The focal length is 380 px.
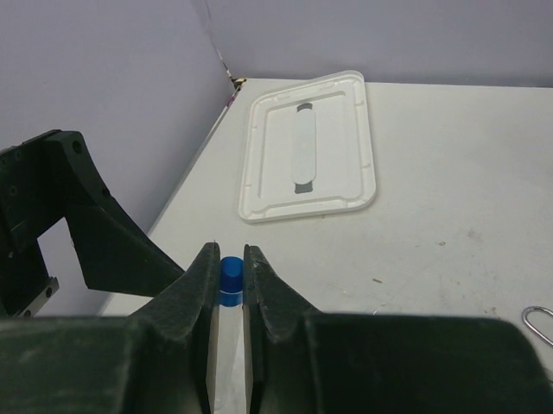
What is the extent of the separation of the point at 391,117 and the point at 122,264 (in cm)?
52.9

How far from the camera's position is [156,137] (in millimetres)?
704

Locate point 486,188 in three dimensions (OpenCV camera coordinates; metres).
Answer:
(0.271, -0.024, 0.515)

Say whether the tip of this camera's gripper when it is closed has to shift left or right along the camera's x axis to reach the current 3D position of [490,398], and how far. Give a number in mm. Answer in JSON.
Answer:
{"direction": "right", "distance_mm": 35}

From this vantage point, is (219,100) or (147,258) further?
(219,100)

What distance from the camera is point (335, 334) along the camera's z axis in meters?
0.033

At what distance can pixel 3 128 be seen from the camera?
464 mm

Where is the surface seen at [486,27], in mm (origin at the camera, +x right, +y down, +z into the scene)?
(285, -247, 538)

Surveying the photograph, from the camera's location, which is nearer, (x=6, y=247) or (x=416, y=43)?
(x=6, y=247)

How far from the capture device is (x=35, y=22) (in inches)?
18.61

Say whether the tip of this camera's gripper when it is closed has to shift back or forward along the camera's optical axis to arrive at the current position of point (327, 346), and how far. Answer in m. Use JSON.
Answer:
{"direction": "back", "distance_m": 0.115}

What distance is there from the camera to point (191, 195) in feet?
2.239

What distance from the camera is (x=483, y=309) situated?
0.438 metres

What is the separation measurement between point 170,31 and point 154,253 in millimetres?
598

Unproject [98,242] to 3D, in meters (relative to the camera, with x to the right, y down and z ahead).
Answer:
(-0.106, 0.021, 0.214)

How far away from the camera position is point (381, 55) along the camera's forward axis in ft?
2.115

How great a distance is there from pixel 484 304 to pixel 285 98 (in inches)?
18.98

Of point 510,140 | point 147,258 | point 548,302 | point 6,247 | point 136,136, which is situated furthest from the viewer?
point 136,136

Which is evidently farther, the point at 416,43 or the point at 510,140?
the point at 416,43

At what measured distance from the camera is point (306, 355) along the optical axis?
0.036 m

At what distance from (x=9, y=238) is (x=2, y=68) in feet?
1.338

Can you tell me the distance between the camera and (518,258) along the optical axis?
45.6 centimetres

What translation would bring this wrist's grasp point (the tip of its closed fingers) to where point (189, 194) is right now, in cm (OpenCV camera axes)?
(-14.4, -4.1, 53.7)

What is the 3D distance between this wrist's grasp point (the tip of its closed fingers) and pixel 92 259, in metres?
0.119

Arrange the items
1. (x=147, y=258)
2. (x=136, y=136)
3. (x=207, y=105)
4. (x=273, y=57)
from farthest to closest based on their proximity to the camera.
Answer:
1. (x=207, y=105)
2. (x=273, y=57)
3. (x=136, y=136)
4. (x=147, y=258)

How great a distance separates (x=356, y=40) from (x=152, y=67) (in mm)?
358

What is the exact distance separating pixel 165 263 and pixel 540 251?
43.5 cm
